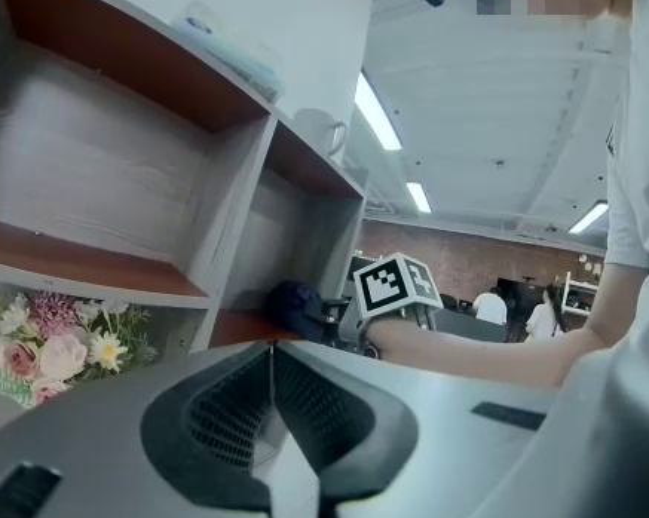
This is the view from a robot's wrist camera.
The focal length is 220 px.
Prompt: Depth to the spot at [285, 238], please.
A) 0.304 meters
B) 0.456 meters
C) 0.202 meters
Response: B) 0.456 meters

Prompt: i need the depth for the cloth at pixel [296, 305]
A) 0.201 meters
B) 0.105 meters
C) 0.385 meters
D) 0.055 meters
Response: C) 0.385 meters

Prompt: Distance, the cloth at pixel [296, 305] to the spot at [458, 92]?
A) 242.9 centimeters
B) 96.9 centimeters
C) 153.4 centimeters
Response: A) 242.9 centimeters

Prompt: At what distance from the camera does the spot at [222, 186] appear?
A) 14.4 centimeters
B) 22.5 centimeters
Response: B) 22.5 centimeters

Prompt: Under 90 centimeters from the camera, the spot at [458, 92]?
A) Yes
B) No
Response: B) No

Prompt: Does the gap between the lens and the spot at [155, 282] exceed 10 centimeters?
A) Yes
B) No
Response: A) Yes

